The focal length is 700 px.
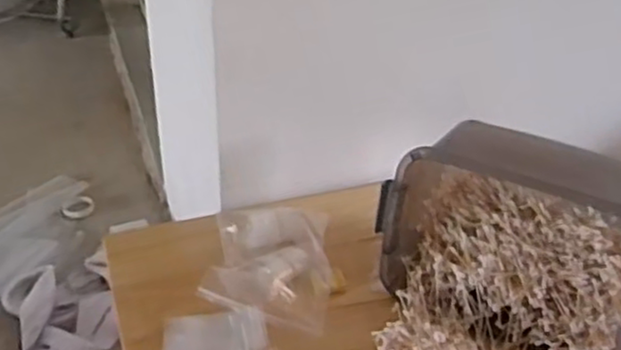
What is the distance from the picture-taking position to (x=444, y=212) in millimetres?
1077

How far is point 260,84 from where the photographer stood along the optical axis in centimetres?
112.9

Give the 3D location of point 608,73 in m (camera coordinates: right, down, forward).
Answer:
(0.891, -0.300, 2.045)

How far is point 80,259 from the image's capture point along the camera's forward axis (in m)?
1.842

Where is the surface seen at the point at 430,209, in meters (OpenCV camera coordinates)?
(0.192, 0.056, 1.096)

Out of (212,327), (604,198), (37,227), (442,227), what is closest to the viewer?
(604,198)

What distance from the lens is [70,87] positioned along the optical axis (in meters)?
2.642

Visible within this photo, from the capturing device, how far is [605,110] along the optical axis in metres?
2.116

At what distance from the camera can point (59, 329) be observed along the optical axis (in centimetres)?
166.9

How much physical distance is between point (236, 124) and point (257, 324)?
1.115 ft

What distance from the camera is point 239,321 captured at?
0.973 metres

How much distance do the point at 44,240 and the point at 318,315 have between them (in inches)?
46.10

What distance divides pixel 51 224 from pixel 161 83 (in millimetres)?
544

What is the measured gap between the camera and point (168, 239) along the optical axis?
3.682 feet

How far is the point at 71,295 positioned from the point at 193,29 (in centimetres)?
71.7

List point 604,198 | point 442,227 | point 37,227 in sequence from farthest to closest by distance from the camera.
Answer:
point 37,227 → point 442,227 → point 604,198

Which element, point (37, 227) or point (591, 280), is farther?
point (37, 227)

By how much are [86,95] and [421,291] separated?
1.942m

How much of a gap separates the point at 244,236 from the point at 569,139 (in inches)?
56.12

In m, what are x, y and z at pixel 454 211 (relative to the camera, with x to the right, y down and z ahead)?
(0.224, 0.057, 1.066)

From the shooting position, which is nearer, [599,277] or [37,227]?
[599,277]

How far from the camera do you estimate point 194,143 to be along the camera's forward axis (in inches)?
72.54

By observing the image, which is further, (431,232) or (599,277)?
(431,232)
